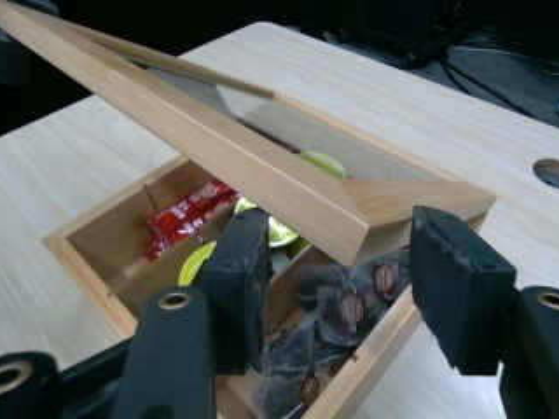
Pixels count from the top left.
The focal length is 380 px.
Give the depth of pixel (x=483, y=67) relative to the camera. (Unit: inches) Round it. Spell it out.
Sixty-eight inches
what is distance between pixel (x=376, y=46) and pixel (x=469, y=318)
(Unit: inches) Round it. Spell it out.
Seventy-seven inches
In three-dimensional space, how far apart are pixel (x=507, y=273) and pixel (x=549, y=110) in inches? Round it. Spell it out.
Seventy-one inches
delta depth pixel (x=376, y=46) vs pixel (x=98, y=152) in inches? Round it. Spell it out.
Fifty-two inches
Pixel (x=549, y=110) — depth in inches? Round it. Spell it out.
Fifty-eight inches
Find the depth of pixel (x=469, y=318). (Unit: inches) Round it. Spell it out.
Three inches
